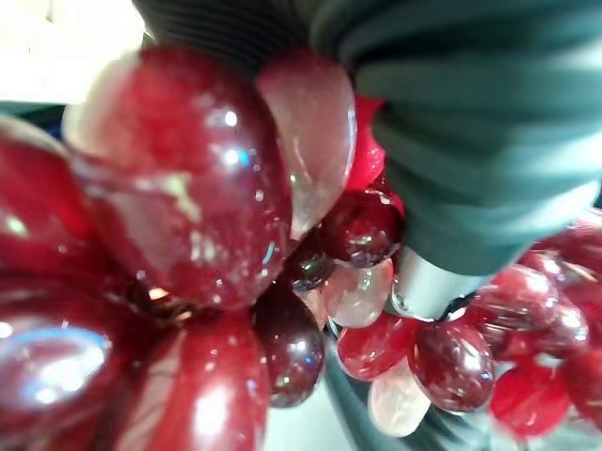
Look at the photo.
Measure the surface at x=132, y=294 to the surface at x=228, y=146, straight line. 3.9 cm
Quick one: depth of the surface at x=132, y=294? 6.5 cm
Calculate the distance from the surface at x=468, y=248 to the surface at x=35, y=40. 25.6 cm
